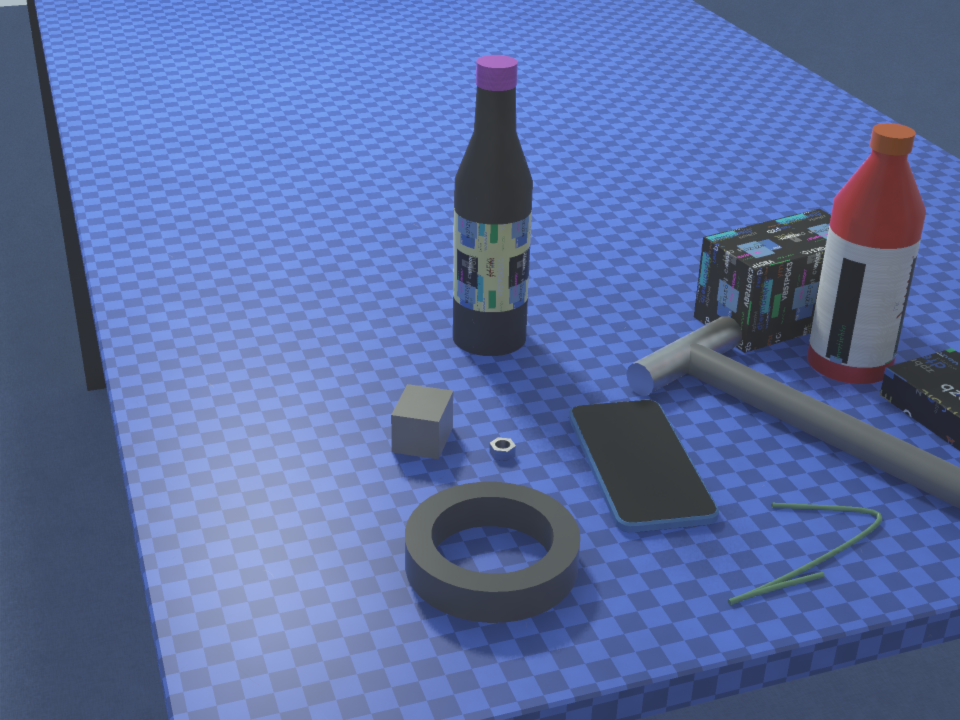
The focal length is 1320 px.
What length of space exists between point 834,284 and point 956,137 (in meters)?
3.22

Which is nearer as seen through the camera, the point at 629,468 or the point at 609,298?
the point at 629,468

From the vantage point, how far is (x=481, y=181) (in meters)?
0.98

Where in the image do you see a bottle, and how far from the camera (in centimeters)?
(492, 221), 98.9 centimeters

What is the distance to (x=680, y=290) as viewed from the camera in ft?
3.78

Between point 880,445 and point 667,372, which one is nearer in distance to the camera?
point 880,445

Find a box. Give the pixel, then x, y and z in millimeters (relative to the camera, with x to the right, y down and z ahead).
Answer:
(764, 277), at (222, -65, 1031)

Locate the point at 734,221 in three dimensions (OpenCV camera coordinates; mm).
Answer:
(247, -134, 1279)

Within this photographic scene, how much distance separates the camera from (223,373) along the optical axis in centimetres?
101.9

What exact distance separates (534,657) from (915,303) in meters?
0.56

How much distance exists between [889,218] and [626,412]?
0.24 meters

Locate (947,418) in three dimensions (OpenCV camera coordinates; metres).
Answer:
(0.337, 0.042, 0.951)

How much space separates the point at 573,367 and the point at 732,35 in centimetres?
92.4

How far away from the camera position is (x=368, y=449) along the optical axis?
0.94 meters

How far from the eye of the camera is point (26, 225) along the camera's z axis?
3291 mm

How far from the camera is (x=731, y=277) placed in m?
1.05

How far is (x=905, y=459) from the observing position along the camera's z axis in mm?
901

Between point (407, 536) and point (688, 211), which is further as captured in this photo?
point (688, 211)

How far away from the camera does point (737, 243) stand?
1.06 m
